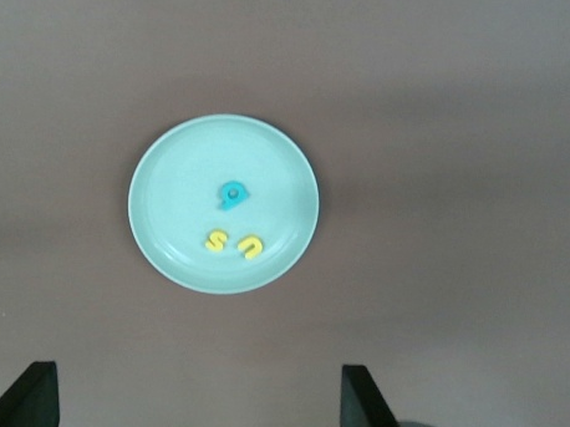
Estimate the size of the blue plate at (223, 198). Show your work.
Physical span ≈ 19.7 cm
Edges: (128, 204), (317, 204)
Apparent span = 317 − 128 = 189 px
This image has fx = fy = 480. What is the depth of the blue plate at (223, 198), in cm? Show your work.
Depth = focal length × physical span / apparent span = 480 × 19.7 / 189 = 50.0 cm
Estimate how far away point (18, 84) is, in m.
0.472
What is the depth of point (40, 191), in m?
0.511
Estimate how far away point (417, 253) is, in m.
0.556
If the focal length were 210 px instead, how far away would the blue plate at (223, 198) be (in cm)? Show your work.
Depth = focal length × physical span / apparent span = 210 × 19.7 / 189 = 21.9 cm
